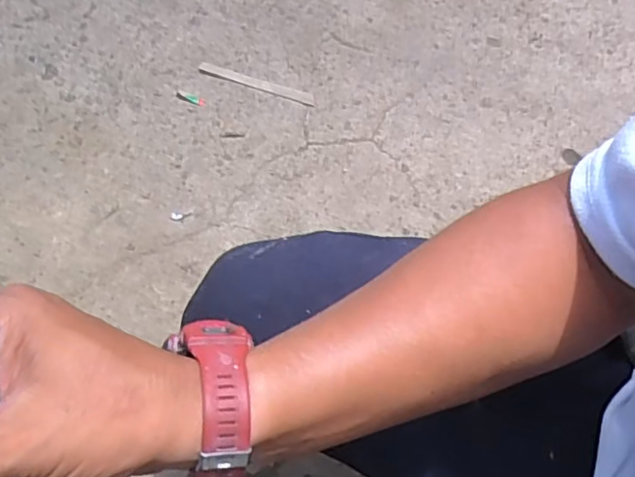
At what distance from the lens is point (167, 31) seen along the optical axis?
1.00 m

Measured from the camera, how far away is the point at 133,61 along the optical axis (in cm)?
97.8

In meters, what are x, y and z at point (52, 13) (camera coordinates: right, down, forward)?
(-0.455, -0.385, 1.025)

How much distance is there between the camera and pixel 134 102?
3.102 feet

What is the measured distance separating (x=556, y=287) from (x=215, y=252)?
611 millimetres

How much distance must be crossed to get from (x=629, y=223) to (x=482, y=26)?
2.704ft

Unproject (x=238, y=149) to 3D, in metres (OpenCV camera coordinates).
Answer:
(-0.120, -0.135, 0.910)

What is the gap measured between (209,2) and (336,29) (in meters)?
0.22

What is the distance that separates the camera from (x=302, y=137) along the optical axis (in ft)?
3.03

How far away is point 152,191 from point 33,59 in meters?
0.33

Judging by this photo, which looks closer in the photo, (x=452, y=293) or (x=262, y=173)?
(x=452, y=293)

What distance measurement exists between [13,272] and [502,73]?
803mm

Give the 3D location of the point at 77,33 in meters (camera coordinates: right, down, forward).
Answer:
(-0.402, -0.342, 1.000)

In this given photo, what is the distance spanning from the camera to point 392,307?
0.30m

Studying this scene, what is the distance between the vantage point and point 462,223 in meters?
0.32

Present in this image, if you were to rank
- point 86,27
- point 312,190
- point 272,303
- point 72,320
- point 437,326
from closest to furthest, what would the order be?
point 72,320 → point 437,326 → point 272,303 → point 312,190 → point 86,27

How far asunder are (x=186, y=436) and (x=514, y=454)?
0.880ft

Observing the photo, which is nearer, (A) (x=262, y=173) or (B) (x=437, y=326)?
(B) (x=437, y=326)

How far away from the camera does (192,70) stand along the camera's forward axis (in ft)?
3.17

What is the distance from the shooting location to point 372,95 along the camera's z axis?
95.1cm

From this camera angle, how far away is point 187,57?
97.8 centimetres

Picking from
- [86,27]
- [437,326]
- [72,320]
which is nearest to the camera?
[72,320]
